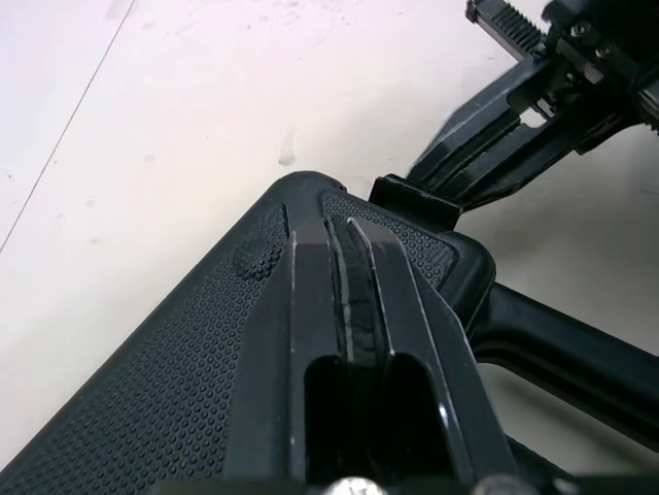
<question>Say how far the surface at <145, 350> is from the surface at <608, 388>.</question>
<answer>About 12.4cm apart.</answer>
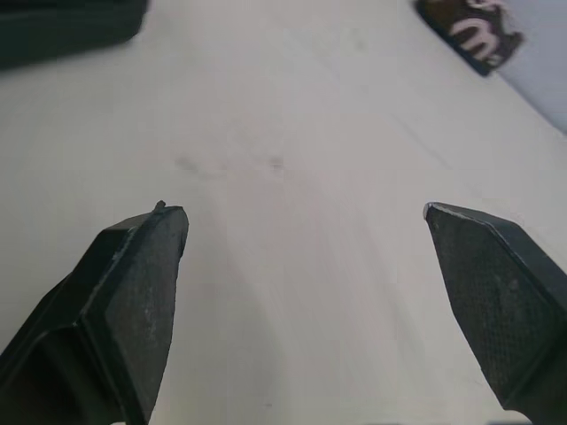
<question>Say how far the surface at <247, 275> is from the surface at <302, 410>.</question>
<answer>About 5.0cm apart.</answer>
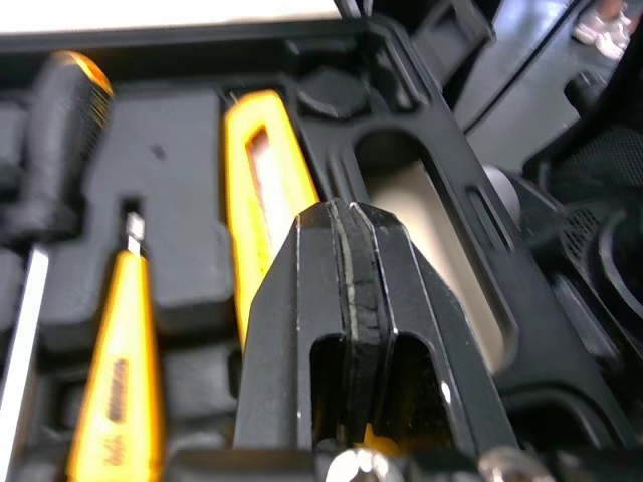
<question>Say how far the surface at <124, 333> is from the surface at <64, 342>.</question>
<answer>About 1.7cm apart.</answer>
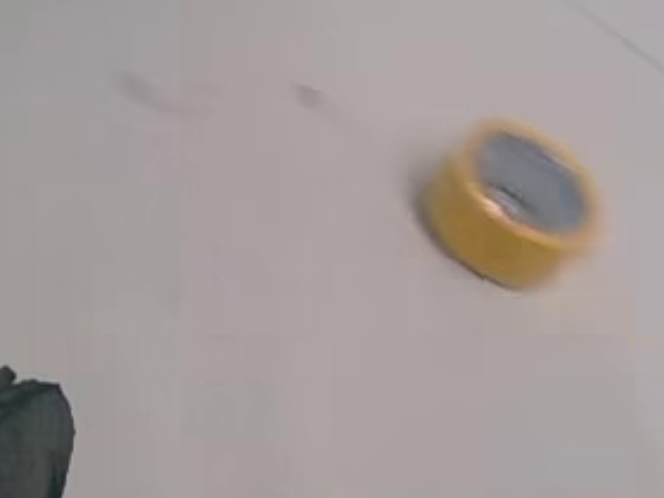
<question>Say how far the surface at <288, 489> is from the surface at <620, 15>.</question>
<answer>About 24.7cm apart.</answer>
